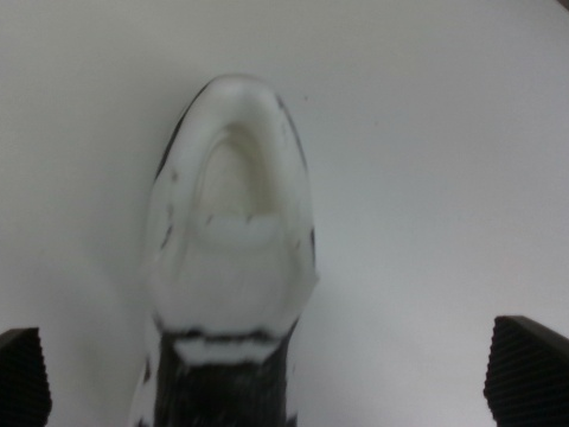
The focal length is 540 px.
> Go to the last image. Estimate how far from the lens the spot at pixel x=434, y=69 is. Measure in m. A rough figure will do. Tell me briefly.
Roughly 0.21 m from the viewpoint.
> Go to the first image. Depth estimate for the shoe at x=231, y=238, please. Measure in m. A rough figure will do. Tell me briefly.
Around 0.15 m.
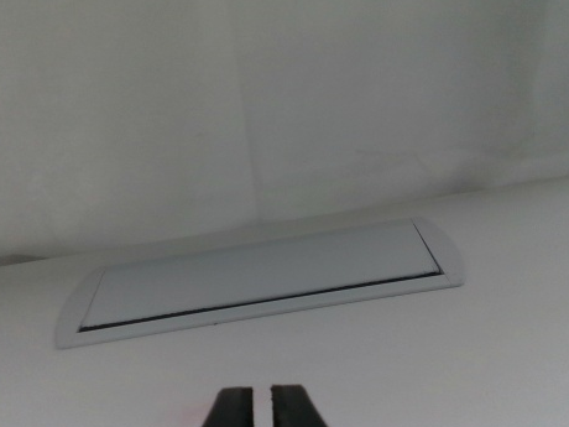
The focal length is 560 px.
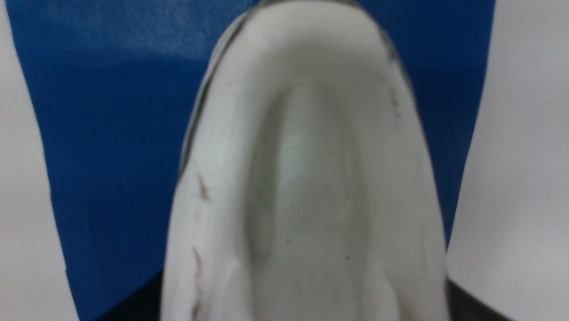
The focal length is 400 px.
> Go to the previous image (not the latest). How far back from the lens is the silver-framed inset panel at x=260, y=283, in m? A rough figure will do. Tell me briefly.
About 0.48 m.
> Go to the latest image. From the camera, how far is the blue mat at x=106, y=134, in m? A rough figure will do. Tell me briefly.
0.12 m, roughly.
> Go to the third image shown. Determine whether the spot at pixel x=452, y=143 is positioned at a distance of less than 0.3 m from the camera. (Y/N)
Y
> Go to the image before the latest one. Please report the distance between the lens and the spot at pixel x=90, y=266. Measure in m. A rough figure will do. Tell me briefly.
Roughly 0.57 m from the viewpoint.
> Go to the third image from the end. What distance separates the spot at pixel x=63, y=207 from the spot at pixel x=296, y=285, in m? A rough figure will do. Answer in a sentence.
It's about 0.09 m.
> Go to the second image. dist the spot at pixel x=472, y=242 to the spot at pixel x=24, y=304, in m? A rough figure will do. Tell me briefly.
Close to 0.41 m.
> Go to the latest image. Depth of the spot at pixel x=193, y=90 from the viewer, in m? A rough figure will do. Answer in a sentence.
That's 0.12 m.
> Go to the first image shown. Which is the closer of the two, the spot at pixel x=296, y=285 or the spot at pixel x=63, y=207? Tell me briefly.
Should be the spot at pixel x=296, y=285.
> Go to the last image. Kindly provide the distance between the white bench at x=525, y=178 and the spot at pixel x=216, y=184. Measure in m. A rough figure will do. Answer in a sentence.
It's about 0.10 m.
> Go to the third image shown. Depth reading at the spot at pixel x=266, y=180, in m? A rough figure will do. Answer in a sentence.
Its depth is about 0.12 m.
